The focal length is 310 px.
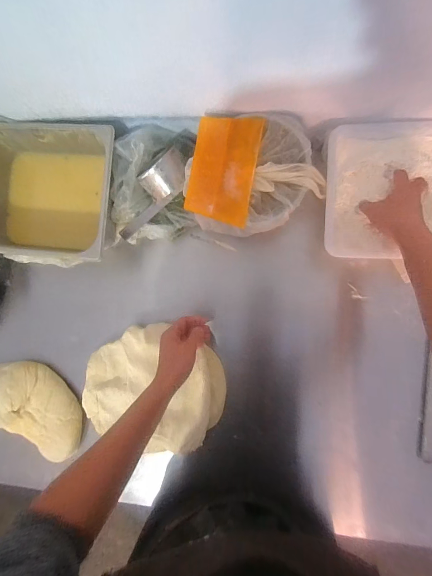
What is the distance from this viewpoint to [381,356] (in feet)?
2.268

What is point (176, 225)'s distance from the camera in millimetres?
649

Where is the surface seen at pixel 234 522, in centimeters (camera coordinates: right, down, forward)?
(2.9, 36.1, 48.0)

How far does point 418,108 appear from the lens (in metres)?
0.508

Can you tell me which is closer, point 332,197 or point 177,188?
point 332,197

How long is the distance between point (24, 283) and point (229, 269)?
2.116ft

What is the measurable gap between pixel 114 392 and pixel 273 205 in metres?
0.510

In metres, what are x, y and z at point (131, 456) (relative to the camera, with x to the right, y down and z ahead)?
(-0.126, 0.251, 0.464)

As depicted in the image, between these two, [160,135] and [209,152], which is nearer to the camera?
[209,152]

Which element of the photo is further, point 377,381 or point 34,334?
point 34,334

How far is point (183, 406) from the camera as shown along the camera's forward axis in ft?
2.139

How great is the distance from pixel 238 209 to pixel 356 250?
0.764 ft

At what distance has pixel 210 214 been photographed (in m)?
0.555

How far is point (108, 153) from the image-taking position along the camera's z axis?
0.607 metres

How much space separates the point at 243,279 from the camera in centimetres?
114.3

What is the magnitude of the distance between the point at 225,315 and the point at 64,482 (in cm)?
83.2

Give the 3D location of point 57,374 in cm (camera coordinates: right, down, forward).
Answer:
(-36.9, 20.2, 72.6)

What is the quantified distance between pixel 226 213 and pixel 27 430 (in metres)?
0.677

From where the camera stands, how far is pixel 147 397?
499 mm

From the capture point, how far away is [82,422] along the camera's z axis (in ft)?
2.374

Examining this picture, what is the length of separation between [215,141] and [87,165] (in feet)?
1.555

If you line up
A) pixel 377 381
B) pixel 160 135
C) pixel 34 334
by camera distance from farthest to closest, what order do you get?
1. pixel 34 334
2. pixel 377 381
3. pixel 160 135

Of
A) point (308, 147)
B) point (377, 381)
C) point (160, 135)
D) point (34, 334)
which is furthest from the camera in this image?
point (34, 334)
